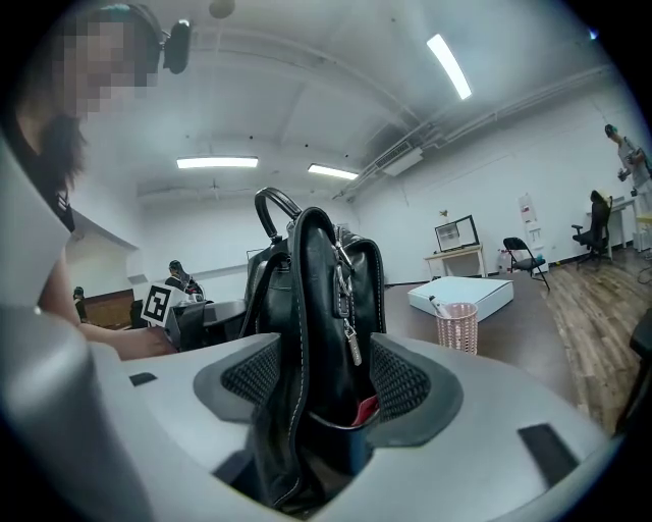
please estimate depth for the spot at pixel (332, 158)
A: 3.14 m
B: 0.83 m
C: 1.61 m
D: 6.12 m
A

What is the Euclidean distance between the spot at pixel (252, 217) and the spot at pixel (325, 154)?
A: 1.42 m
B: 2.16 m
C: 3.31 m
B

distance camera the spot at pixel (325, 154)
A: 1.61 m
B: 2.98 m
B

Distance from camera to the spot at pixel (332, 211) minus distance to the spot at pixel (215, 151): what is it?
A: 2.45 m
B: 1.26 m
A

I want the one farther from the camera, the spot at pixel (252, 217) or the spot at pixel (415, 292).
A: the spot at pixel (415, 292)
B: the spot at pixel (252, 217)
B

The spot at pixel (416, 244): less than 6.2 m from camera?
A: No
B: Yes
B

